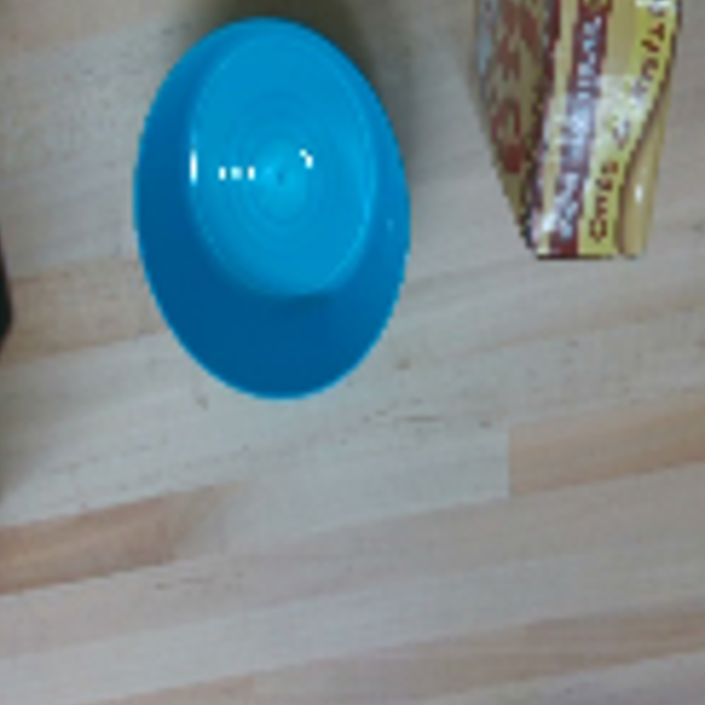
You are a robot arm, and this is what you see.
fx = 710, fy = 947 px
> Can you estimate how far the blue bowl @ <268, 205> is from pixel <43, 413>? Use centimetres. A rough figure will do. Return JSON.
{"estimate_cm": 17}
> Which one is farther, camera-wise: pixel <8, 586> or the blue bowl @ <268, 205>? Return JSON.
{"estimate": "pixel <8, 586>"}
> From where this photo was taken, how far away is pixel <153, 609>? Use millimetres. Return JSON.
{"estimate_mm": 481}
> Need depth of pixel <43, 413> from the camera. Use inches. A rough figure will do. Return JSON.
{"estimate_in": 17}
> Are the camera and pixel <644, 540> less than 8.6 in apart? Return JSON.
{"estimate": false}
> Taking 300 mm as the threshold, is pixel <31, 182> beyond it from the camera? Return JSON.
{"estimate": true}
